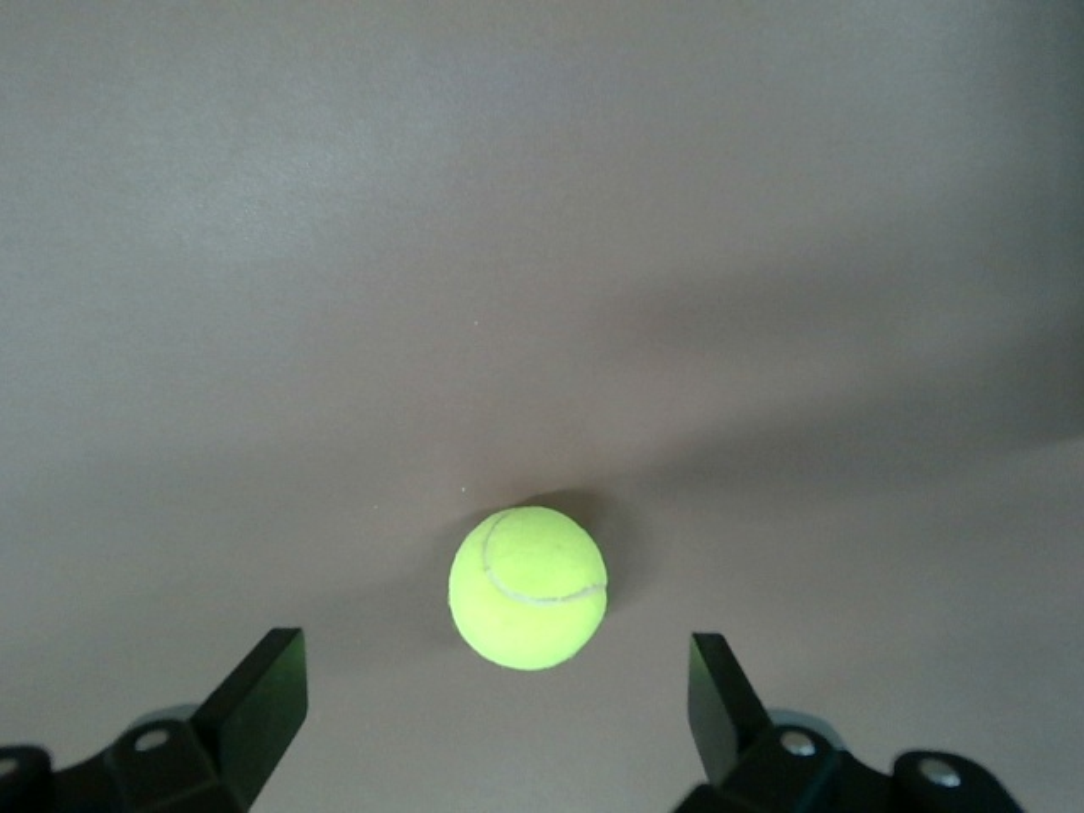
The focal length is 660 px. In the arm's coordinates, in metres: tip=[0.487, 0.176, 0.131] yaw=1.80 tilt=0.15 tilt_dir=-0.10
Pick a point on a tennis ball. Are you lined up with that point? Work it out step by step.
Tennis ball: pixel (529, 571)
Spot straight below the gripper: (533, 468)
Offset right in the picture ≈ 0.002 m
Offset up in the picture ≈ -0.017 m
Picture right, in the arm's axes = (cos(yaw), sin(yaw)) = (cos(1.80), sin(1.80)) = (-0.227, 0.974)
Picture up, in the arm's axes = (-sin(yaw), cos(yaw)) = (-0.974, -0.227)
Move = offset right × picture right + offset up × picture up = 0.002 × (-0.227, 0.974) + (-0.017) × (-0.974, -0.227) = (0.016, 0.006) m
Goal = tip + move = (0.487, 0.176) + (0.016, 0.006) = (0.503, 0.182) m
Length of the move = √(0.016² + 0.006²) = 0.017 m
Lined up (within 0.02 m)? 0.017 < 0.02, so yes
